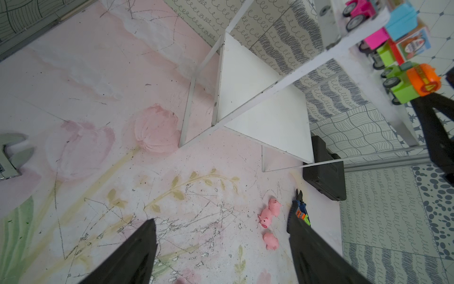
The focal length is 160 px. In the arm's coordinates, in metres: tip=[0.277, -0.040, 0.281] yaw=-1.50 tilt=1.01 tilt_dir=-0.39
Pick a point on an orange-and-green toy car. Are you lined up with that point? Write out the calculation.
Orange-and-green toy car: pixel (410, 83)
Going straight down, the gripper lands at: (140, 215)
Error right in the picture ≈ 0.178 m
Error up in the picture ≈ 0.124 m
Picture right, in the arm's axes = (cos(yaw), sin(yaw)) = (cos(-1.50), sin(-1.50)) = (0.071, -0.997)
Picture up, in the arm's axes = (-sin(yaw), cos(yaw)) = (0.997, 0.071)
Move = error right × picture right + error up × picture up = 0.178 × (0.071, -0.997) + 0.124 × (0.997, 0.071) = (0.136, -0.169) m
New position = tip + move = (0.277, -0.040) + (0.136, -0.169) = (0.413, -0.209) m
Length of the move = √(0.136² + (-0.169)²) = 0.217 m
Lined up (within 0.02 m)? 0.217 ≥ 0.02, so no
